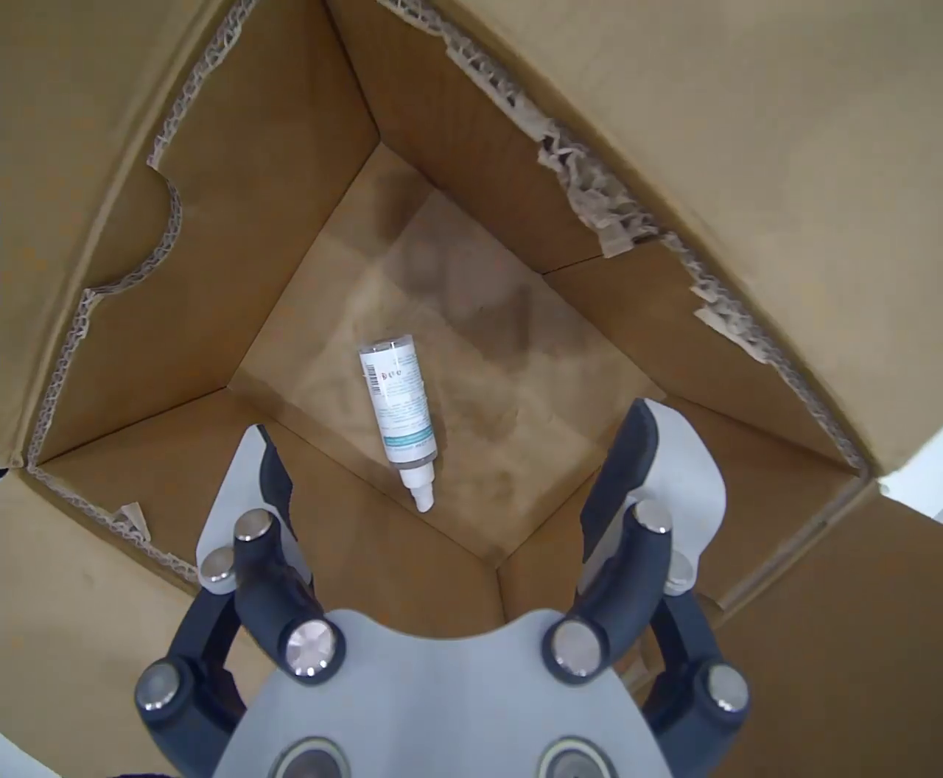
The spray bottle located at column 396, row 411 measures 0.04m across.
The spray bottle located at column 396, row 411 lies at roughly 0.25m from the camera.
